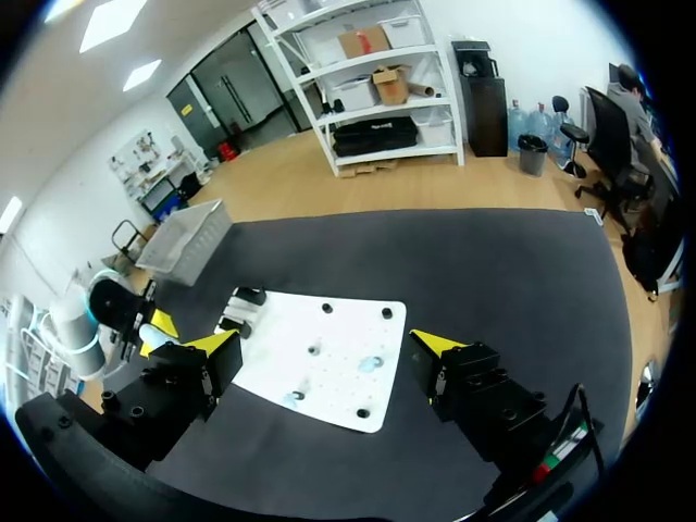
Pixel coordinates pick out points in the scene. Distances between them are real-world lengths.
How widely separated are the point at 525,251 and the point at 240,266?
507 mm

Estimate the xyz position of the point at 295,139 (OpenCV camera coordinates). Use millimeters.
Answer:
(-620, -1871, 3407)

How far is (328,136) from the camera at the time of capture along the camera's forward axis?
6.240ft

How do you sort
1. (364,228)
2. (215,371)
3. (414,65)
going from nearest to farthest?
(215,371) < (364,228) < (414,65)

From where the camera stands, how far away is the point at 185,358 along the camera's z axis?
63 mm

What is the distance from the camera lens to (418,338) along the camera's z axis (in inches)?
3.80

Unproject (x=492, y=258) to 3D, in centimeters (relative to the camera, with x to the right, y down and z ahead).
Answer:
(21.7, 0.6, 26.1)

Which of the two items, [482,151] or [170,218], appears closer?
[170,218]

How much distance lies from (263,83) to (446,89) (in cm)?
298.4

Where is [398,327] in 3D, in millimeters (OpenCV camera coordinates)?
(76, 86, 252)

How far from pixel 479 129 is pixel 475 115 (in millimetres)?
127

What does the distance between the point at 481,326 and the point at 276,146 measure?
13.054 ft

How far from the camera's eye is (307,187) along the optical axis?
7.061 ft

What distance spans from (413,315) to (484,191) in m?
1.499

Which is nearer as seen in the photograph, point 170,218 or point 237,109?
point 170,218

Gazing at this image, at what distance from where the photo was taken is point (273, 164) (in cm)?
294.5

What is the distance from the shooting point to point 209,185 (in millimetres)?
3712

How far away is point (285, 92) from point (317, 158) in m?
1.686

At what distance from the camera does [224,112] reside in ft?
10.889

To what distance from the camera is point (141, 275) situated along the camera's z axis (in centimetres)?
236.2

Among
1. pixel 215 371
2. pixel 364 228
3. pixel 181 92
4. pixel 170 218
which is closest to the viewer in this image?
pixel 215 371

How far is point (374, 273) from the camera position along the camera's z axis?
1.051ft

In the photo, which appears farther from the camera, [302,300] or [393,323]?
[302,300]
